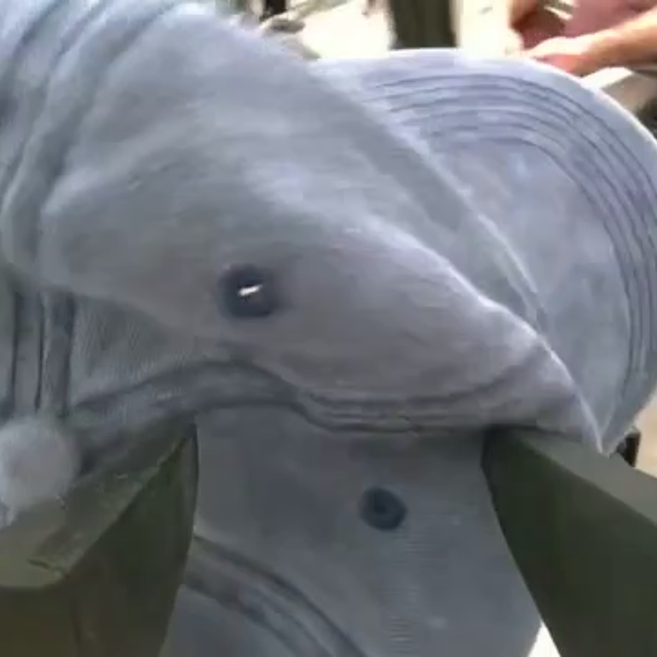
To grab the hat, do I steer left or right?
Left
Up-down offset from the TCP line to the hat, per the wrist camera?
4.1 cm up
